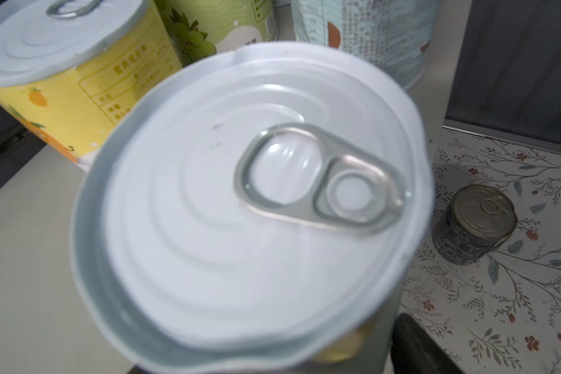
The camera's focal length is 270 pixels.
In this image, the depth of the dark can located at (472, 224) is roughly 34.6 centimetres.
